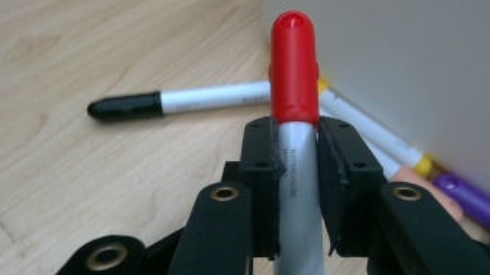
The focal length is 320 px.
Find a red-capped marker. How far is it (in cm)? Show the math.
Pixel: (293, 74)
Edge pixels: (270, 67), (317, 67)
Apparent size = 317 - 270 = 47 px
Physical size ~ 1.9 cm
Distance = focal length * physical size / apparent size = 320 * 1.9 / 47 = 12.9 cm
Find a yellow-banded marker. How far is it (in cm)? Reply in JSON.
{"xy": [376, 130], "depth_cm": 21.8}
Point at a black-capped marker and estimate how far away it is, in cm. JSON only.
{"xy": [178, 99], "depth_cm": 21.3}
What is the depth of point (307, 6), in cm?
20.0
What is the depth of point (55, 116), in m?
0.214
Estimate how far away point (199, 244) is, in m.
0.062
